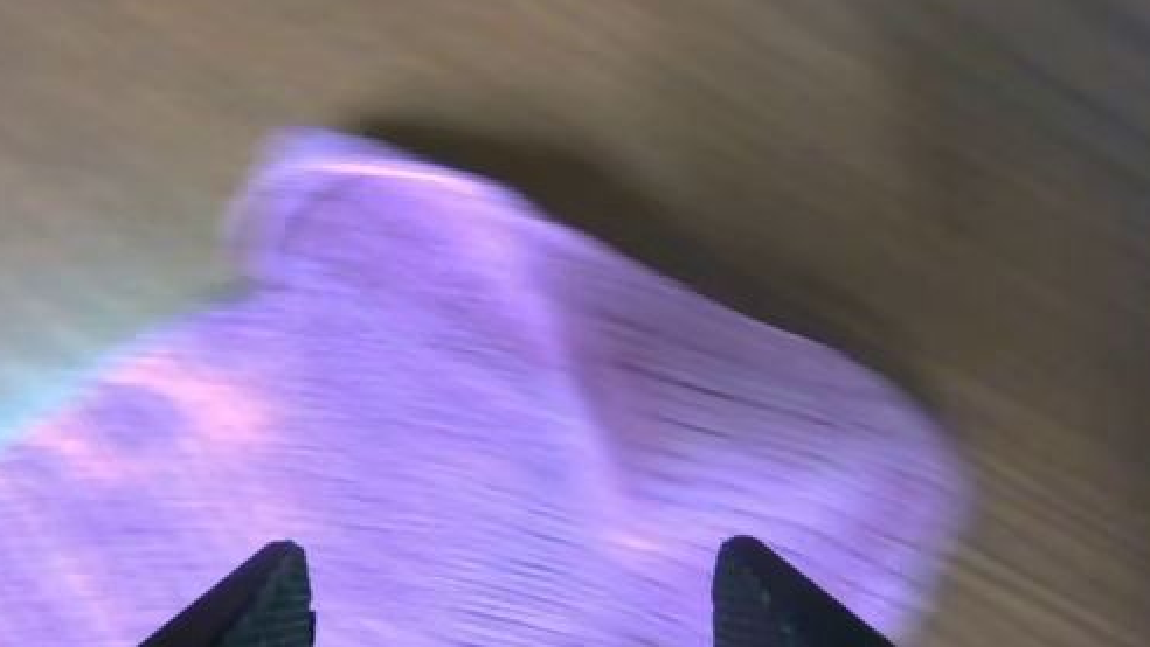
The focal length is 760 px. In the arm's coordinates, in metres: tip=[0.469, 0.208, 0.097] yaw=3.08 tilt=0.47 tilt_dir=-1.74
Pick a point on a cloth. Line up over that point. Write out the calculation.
Cloth: pixel (470, 407)
Spot straight below the gripper: (483, 467)
Gap right in the image ≈ -0.004 m
Gap up in the image ≈ 0.016 m
Image right, in the arm's axes = (cos(yaw), sin(yaw)) = (cos(3.08), sin(3.08)) = (-0.998, 0.062)
Image up, in the arm's axes = (-sin(yaw), cos(yaw)) = (-0.062, -0.998)
Move = gap right · image right + gap up · image up = -0.004 · (-0.998, 0.062) + 0.016 · (-0.062, -0.998) = (0.003, -0.016) m
Goal = tip + move = (0.469, 0.208) + (0.003, -0.016) = (0.472, 0.192) m
Distance to move = √(0.003² + (-0.016)²) = 0.016 m
Lined up before moving (within 0.02 m)? 0.016 < 0.02, so yes
